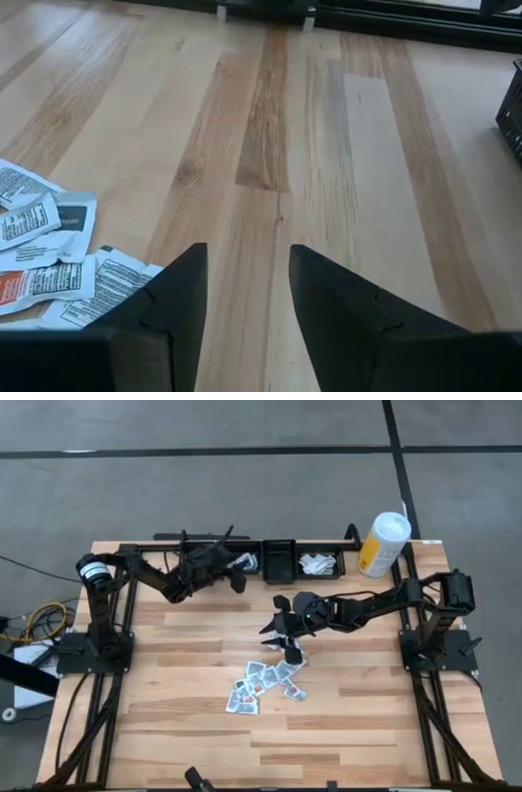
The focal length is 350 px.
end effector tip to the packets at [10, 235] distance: 166 millimeters
